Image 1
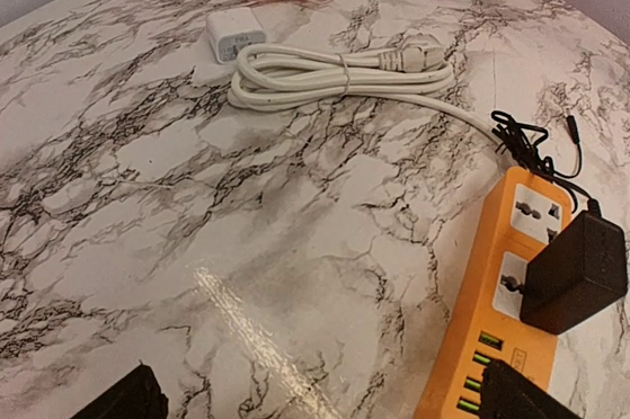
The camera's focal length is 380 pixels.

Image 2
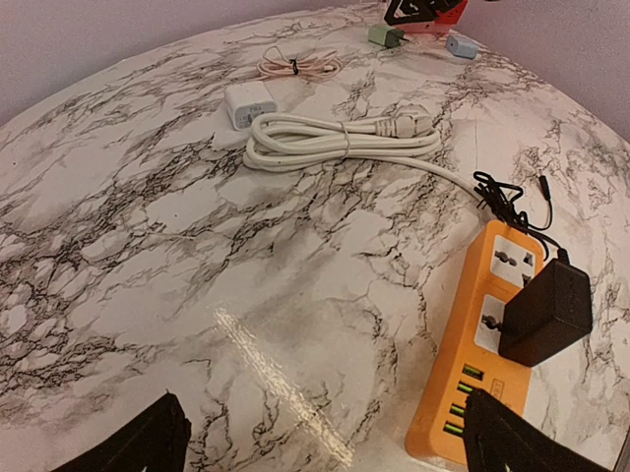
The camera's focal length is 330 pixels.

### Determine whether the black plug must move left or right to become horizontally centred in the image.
Left

